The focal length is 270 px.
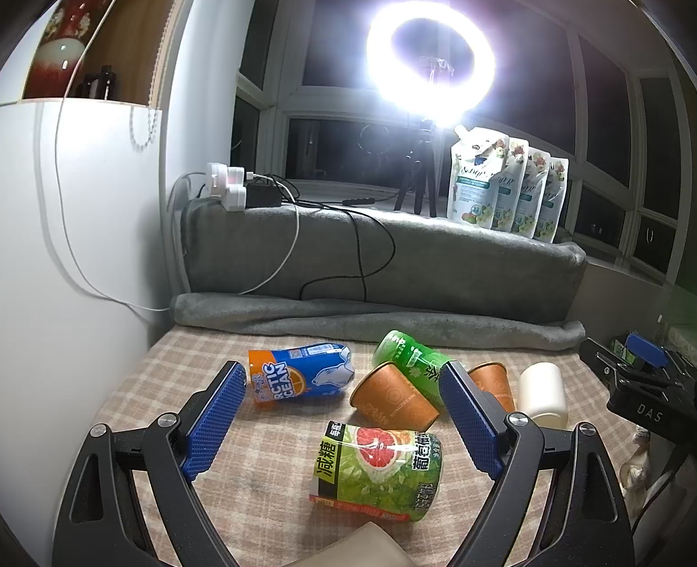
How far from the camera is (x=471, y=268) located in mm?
442

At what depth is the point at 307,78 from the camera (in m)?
0.918

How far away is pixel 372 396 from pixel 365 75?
1204 millimetres

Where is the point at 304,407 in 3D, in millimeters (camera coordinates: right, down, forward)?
(-53, 150, 303)

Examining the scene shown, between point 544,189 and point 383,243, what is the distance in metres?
0.465

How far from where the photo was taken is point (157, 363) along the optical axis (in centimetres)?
32.1

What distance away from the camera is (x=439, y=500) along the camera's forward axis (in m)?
0.194

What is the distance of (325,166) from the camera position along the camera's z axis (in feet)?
3.706

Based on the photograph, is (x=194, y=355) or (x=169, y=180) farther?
(x=169, y=180)

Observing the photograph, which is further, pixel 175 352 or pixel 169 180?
pixel 169 180

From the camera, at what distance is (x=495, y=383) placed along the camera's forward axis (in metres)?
0.278

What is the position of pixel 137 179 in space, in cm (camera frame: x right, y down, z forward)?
(-34.4, -17.4, 32.3)

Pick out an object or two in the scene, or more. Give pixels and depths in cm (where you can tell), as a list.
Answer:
- blue-orange cup (299, 378): 28.9 cm
- padded ledge (383, 256): 43.6 cm
- white cabinet (61, 260)
- grapefruit-print cup (378, 471): 16.1 cm

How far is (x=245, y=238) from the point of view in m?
0.427

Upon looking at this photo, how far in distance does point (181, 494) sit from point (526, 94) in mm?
1615

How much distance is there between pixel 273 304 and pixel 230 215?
0.545ft

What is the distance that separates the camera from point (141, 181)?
13.11 inches

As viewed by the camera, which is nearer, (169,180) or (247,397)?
(247,397)
